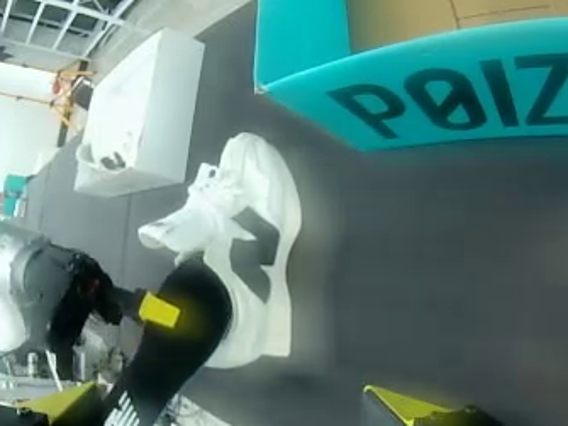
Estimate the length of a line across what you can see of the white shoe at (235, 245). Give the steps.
Real size: about 23.7 cm
Edges: (198, 173), (290, 349)
Apparent size = sqrt((290 - 198)^2 + (349 - 173)^2) = 199 px
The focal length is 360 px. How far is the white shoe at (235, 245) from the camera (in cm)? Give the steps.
Depth = focal length * real size / apparent size = 360 * 23.7 / 199 = 42.9 cm
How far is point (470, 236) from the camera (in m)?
0.268
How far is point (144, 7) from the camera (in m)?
3.111
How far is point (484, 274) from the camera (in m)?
0.257
